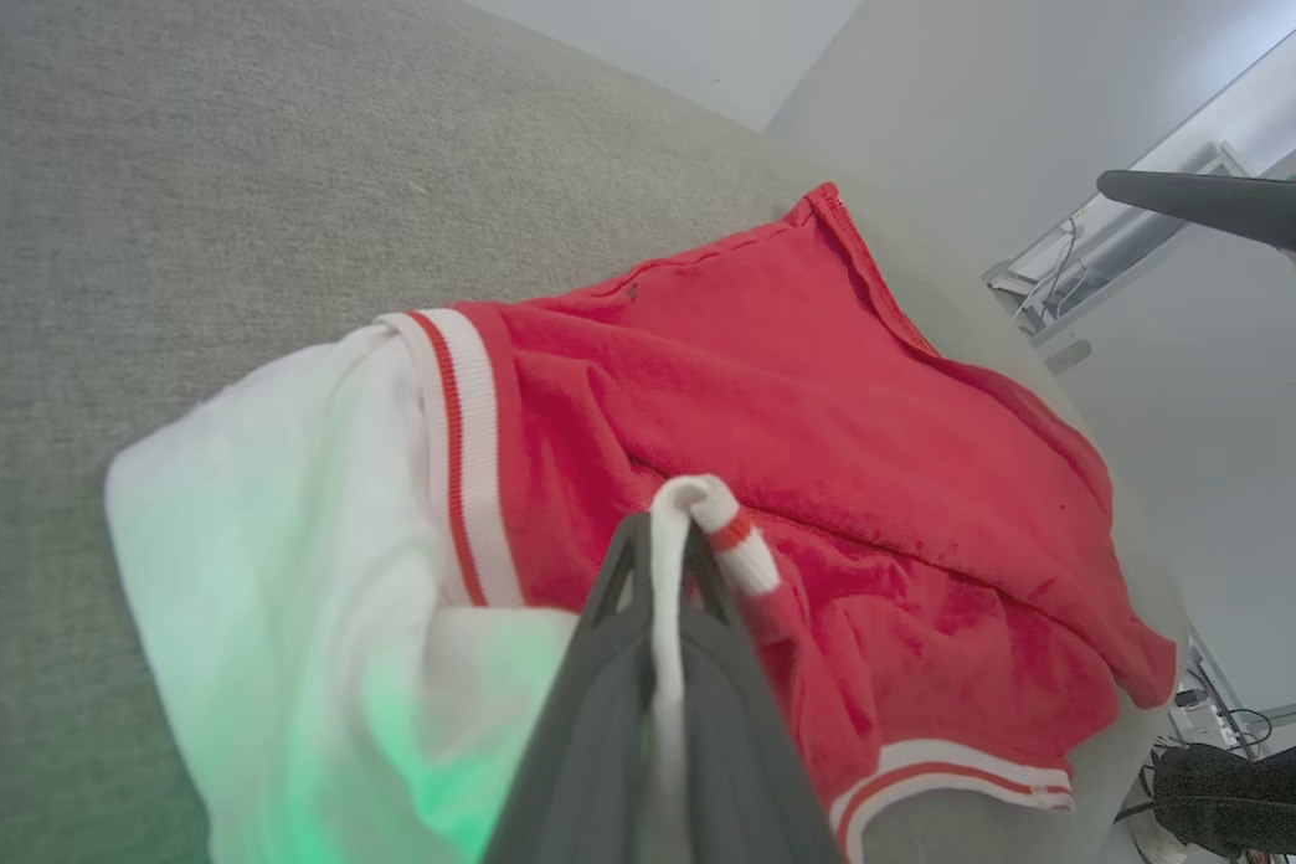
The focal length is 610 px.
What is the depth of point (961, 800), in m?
0.20
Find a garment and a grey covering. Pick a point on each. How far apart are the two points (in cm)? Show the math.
Garment: pixel (739, 364), depth ≈ 20.9 cm
Grey covering: pixel (193, 178), depth ≈ 14.5 cm
Difference across the image ≈ 14.6 cm
Depth difference = 20.9 − 14.5 = 6.4 cm
Total distance = √(difference across the image² + depth difference²) = √(14.6² + 6.4²) = 15.9 cm
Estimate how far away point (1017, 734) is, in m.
0.21
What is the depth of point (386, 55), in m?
0.21
